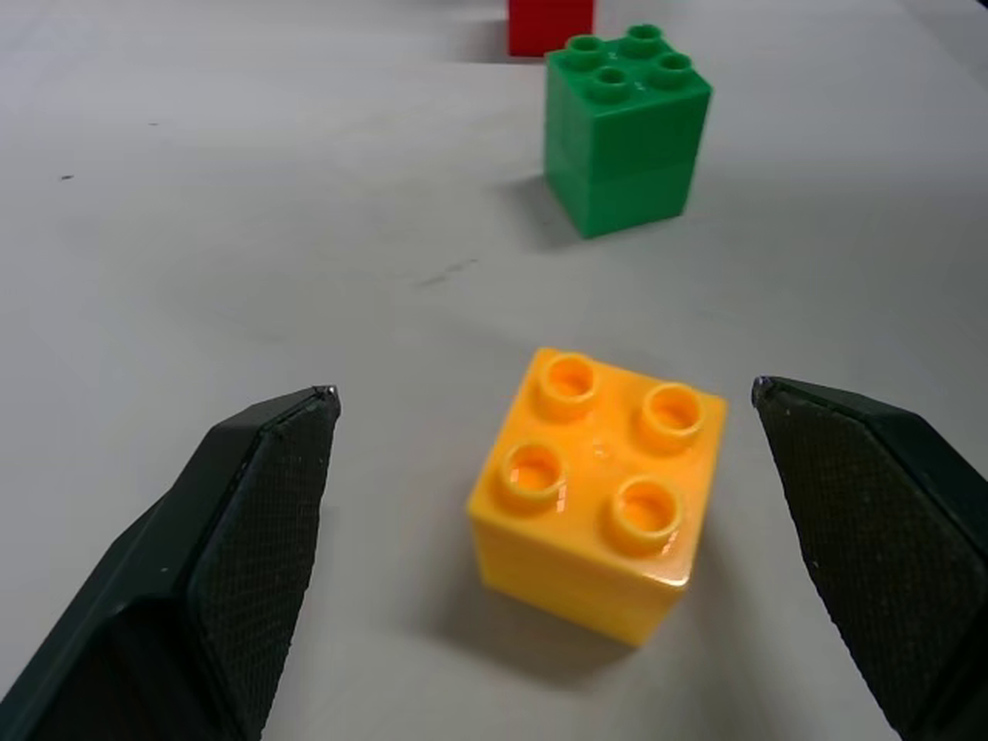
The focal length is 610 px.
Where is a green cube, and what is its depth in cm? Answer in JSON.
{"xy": [624, 128], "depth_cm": 14.1}
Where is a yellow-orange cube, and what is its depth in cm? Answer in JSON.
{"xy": [599, 511], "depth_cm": 8.7}
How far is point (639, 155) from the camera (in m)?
0.15
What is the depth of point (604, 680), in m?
0.10
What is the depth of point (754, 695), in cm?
9.4
